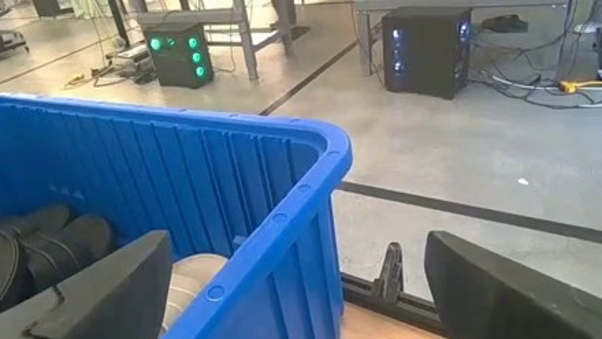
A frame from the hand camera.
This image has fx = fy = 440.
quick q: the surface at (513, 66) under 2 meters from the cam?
no
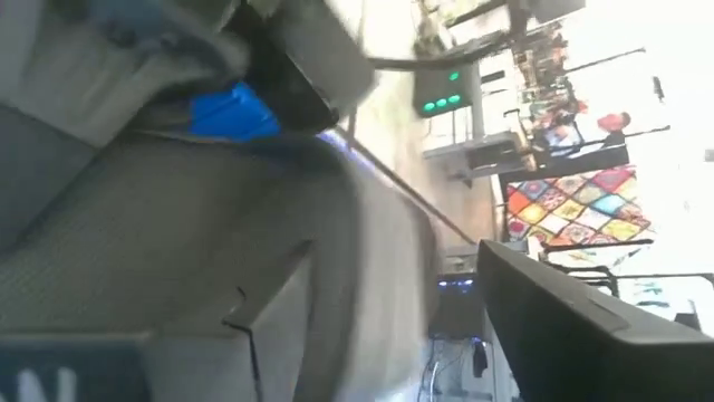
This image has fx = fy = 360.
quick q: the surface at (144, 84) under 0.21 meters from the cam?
yes
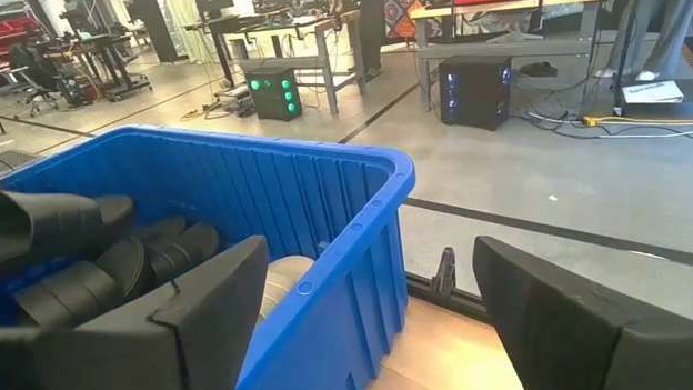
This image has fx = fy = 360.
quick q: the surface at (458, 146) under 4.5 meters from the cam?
yes
